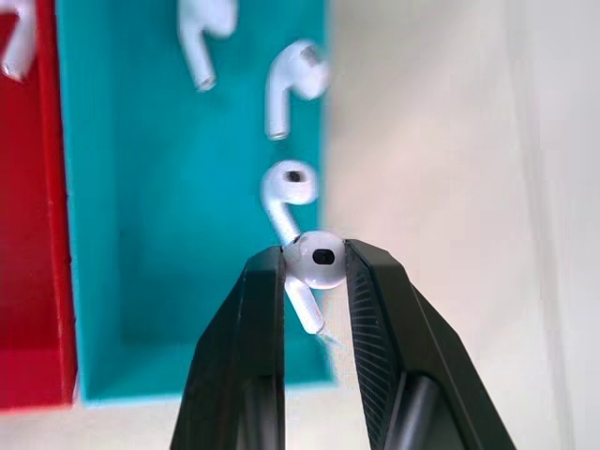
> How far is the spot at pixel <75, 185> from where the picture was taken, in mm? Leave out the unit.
124
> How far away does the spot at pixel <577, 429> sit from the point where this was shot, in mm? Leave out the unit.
227
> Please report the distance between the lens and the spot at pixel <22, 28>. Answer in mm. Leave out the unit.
146
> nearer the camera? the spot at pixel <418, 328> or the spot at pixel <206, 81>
spot at pixel <418, 328>
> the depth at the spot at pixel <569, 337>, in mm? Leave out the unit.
217
